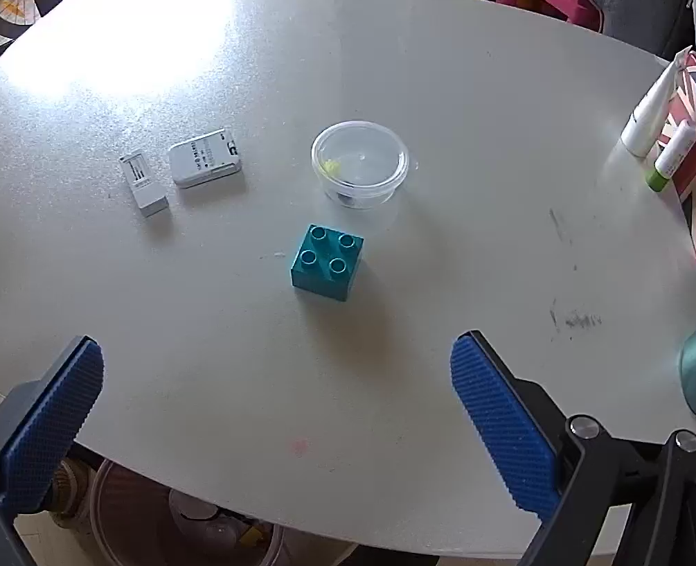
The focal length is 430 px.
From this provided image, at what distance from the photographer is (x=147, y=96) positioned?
1.011 feet

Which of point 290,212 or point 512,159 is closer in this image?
point 290,212

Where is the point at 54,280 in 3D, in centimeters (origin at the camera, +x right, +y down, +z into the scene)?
(-18.5, 0.5, 22.5)

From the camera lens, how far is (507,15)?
402 millimetres

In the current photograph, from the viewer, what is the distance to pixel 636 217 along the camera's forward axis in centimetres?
27.5

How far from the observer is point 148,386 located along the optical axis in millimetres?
204

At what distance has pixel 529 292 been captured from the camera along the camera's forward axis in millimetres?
243

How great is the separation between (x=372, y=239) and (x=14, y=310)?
9.26 inches

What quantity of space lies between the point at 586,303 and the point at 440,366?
10.8 centimetres

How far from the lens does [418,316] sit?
0.767 ft

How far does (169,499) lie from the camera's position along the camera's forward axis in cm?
54.3

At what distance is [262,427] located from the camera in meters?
0.201

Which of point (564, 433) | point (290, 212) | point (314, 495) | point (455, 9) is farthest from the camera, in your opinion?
point (455, 9)

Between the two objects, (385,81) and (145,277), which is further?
(385,81)

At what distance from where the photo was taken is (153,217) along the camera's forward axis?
9.94 inches

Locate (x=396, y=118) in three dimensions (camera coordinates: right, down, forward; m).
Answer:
(0.039, -0.122, 0.304)

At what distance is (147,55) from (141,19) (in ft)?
0.308

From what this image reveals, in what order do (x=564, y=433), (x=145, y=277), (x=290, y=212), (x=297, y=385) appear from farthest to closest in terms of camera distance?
(x=290, y=212) → (x=145, y=277) → (x=297, y=385) → (x=564, y=433)

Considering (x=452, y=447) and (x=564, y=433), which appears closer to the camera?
(x=564, y=433)

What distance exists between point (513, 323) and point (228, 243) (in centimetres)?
17.5

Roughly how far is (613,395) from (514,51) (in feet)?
1.089

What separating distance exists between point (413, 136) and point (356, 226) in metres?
0.092

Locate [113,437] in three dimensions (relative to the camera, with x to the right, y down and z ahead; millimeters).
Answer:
(-117, 86, 189)
